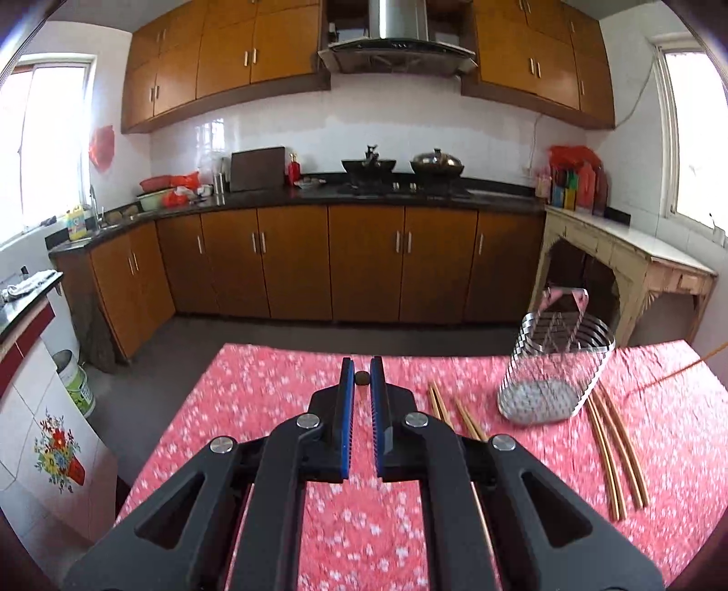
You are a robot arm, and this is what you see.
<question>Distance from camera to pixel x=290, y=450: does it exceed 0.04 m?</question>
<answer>yep</answer>
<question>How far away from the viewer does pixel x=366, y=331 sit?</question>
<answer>From the lens, pixel x=366, y=331 is about 1.58 m away.</answer>
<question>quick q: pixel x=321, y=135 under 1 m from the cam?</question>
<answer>nope</answer>
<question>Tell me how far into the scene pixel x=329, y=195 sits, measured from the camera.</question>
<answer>From the lens, pixel x=329, y=195 is about 1.33 m away.</answer>
